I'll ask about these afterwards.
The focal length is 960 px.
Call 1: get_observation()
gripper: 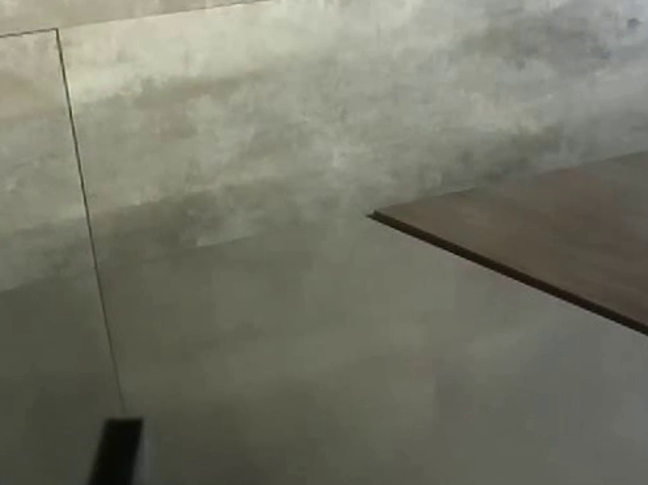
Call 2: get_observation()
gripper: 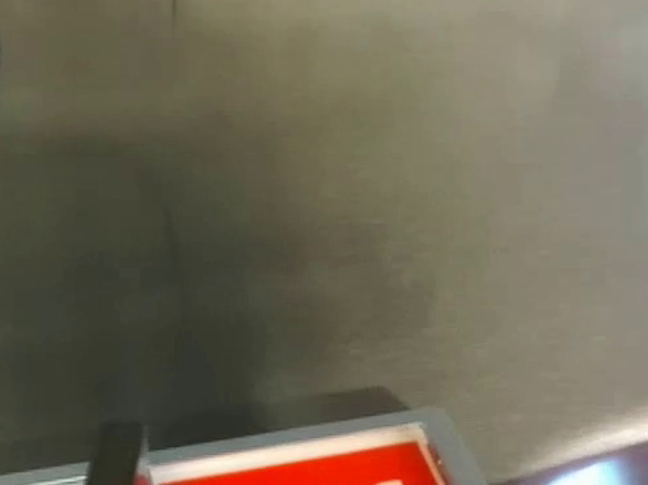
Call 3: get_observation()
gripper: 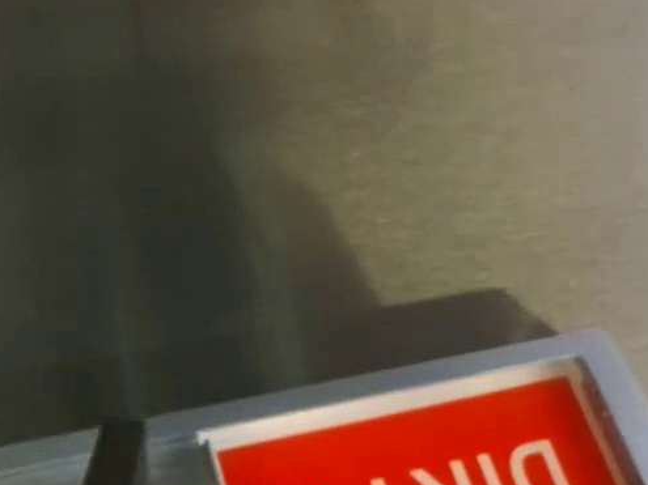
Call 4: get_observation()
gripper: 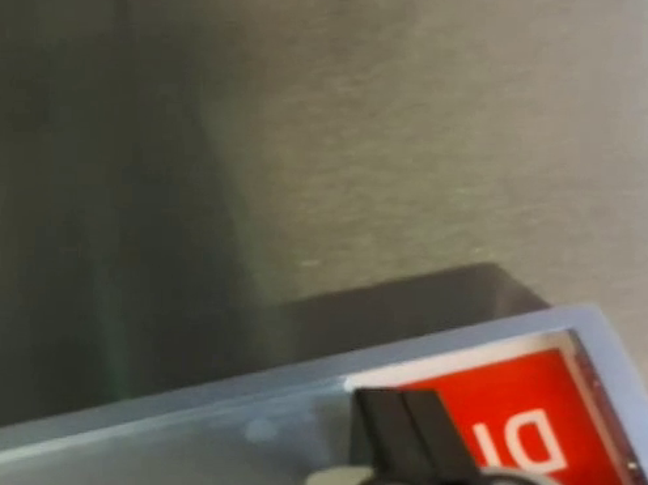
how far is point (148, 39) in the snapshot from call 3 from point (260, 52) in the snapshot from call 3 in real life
1 inch

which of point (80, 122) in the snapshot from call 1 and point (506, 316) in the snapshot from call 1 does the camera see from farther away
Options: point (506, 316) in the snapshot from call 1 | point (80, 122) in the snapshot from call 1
point (80, 122) in the snapshot from call 1

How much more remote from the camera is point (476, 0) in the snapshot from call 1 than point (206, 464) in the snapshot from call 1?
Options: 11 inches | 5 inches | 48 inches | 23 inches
23 inches

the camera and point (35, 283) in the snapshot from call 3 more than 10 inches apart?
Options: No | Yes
No

